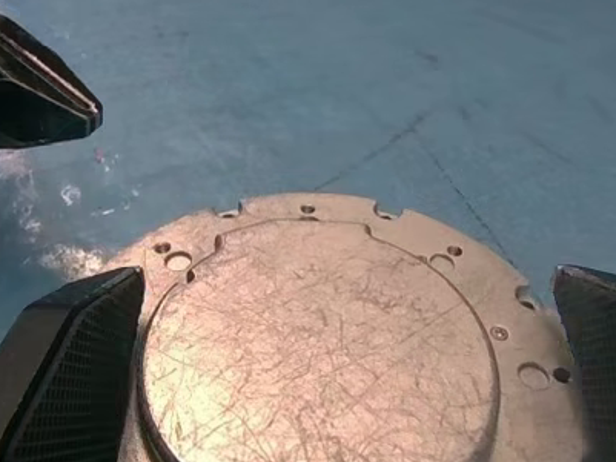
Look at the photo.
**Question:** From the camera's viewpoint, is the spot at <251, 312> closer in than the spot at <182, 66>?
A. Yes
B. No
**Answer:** A

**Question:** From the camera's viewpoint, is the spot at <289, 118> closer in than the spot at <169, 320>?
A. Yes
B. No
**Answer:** B

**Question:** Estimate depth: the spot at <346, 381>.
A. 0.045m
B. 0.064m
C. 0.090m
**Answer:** C

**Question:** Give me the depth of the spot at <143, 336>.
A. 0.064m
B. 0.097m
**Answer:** B

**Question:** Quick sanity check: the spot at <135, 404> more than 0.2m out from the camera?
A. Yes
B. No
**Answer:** B

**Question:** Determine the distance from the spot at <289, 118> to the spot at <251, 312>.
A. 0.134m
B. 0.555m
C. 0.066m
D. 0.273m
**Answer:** A

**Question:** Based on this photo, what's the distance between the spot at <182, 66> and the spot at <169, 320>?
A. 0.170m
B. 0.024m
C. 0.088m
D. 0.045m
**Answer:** A

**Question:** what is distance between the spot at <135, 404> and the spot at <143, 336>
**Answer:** 0.012m

